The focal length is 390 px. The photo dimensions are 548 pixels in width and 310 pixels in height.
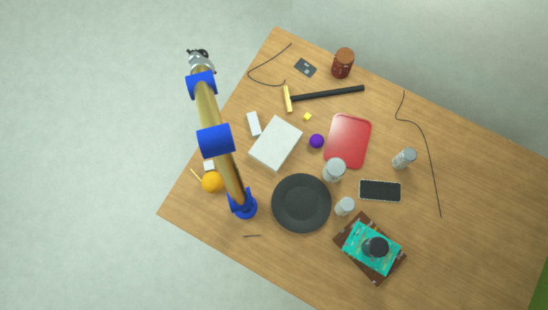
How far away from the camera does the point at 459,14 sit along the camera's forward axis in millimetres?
1322

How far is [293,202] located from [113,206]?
55.96 inches

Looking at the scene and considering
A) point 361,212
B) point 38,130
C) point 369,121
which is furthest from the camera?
point 38,130

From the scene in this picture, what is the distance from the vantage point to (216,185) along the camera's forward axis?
139.4 centimetres

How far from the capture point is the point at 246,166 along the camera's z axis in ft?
4.86

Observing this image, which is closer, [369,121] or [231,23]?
[369,121]

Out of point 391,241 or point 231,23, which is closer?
point 391,241

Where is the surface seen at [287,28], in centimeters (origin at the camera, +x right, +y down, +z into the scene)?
(9.2, -87.3, 268.8)

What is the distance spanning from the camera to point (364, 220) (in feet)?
4.64

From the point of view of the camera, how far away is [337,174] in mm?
1360

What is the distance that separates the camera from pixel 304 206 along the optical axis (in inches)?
56.58

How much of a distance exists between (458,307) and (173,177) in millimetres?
1707

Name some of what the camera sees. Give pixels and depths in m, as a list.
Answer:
- ball (316,141): 1.448 m
- can (334,170): 1.363 m
- cube (209,166): 1.448 m

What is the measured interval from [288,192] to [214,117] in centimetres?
61.3

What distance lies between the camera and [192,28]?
269.5cm

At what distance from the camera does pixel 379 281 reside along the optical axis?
4.463 ft

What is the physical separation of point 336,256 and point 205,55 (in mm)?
826

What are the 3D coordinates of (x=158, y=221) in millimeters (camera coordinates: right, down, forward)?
(-703, 401, 2357)
